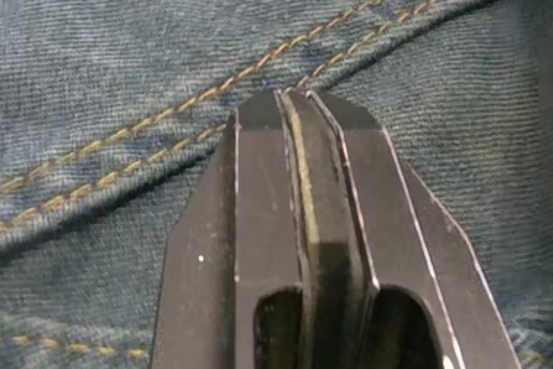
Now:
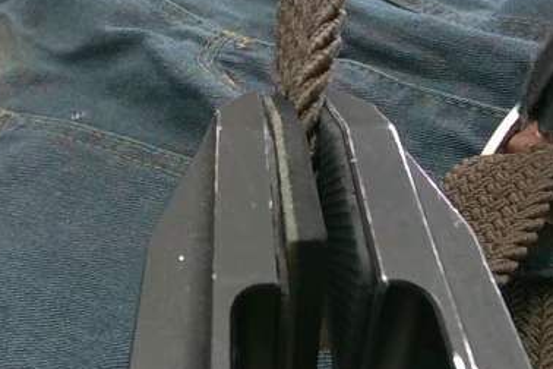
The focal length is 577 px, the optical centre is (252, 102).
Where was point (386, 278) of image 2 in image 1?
on the gripper
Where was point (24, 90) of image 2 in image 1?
out of view
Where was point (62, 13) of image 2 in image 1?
out of view
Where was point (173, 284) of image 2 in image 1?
on the gripper
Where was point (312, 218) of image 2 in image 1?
on the gripper
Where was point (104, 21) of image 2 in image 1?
out of view
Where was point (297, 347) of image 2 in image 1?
on the gripper
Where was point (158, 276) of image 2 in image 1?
on the gripper
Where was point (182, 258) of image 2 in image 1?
on the gripper
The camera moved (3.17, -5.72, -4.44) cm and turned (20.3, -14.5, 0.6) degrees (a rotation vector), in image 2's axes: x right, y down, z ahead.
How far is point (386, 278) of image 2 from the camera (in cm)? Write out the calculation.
Match in image 1: it moves with the camera, so can't triangulate
Depth ≈ 5.7 cm
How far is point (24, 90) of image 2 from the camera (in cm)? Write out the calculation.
Match in image 1: out of view, so can't triangulate
Depth ≈ 26.3 cm
